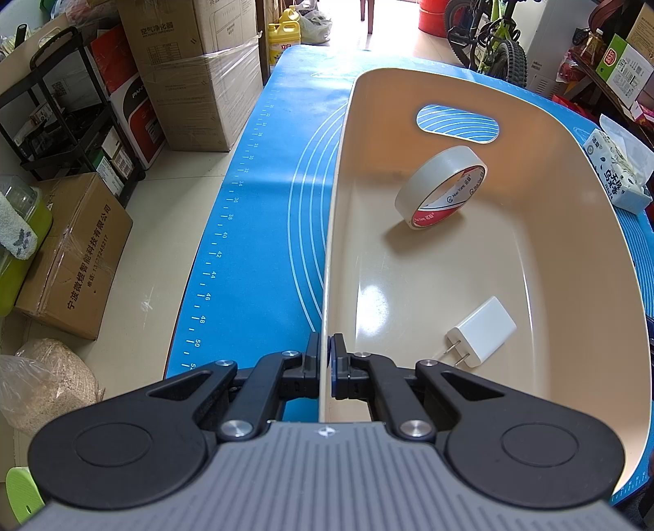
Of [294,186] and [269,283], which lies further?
[294,186]

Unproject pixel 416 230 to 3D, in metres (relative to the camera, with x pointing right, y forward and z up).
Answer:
(0.078, 0.261, 0.033)

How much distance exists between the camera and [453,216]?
27.1cm

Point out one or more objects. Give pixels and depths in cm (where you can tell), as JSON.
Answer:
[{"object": "beige tub", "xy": [339, 172]}, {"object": "white plug adapter", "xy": [482, 333], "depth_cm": 20.0}, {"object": "black rack", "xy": [61, 102]}]

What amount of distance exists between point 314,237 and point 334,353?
0.536ft

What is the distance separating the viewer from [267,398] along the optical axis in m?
0.07

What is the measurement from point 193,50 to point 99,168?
41.2 centimetres

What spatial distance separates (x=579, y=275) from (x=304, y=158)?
277 millimetres

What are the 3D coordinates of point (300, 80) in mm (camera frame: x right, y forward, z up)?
(-40, 373, 265)

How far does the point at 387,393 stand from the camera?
72 mm

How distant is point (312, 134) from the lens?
317 mm

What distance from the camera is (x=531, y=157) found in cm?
22.7

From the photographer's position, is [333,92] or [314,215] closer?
[314,215]

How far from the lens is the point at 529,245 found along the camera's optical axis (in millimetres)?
249

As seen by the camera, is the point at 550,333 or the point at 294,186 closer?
the point at 550,333

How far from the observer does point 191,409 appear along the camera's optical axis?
60 millimetres

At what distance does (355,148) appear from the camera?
0.24 metres

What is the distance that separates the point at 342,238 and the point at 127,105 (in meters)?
0.87
